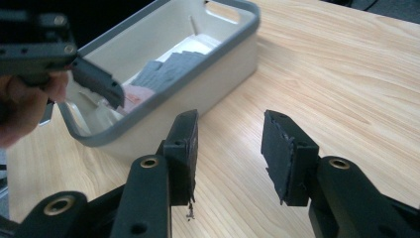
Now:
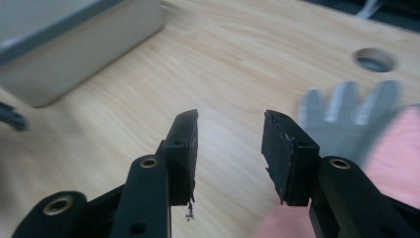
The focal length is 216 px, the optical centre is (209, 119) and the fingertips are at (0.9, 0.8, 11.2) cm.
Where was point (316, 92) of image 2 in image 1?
out of view
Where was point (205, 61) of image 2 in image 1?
[318, 122]
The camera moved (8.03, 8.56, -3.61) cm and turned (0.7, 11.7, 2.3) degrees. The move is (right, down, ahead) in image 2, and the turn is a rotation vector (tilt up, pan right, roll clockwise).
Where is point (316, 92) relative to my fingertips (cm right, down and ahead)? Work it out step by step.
Same point in image 1: out of view, so can't triangulate
Depth ≈ 23.3 cm
Right of the camera ≈ 11.7 cm
Down from the camera ≈ -2.9 cm
From the fingertips = (right, down, depth) − fingertips = (11.7, -2.9, 23.3) − (0.9, 0.8, 11.2) = (10.8, -3.7, 12.1) cm
Would the fingertips close on that exact spot? no
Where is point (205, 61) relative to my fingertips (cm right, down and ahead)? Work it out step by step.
Same point in image 1: (318, 122)
Lens distortion: small
Corrected for the turn = (318, 122) rotated by (-0.7, -11.7, -2.3) degrees = (267, 121)
Parallax in x = 267 − 205 = 62 px
Pixels from centre = 267 − 209 = 58 px
Depth = (focal length × move right − pixels from centre × move ahead) ÷ parallax = (216 × 8.03 − 58 × (-3.61)) ÷ 62 = (1734.48 − (-209.38)) ÷ 62 = 1943.86 ÷ 62 = 31.4 cm
Right of the camera = (x − centre x) × depth ÷ focal length = (205 − 209) × 31.4 ÷ 216 = -0.6 cm
Down from the camera = (y − centre y) × depth ÷ focal length = (61 − 119) × 31.4 ÷ 216 = -8.4 cm
From the fingertips = (right, down, depth) − fingertips = (-0.6, -8.4, 31.4) − (0.9, 0.8, 11.2) = (-1.5, -9.2, 20.2) cm
Would the fingertips close on that exact spot? no
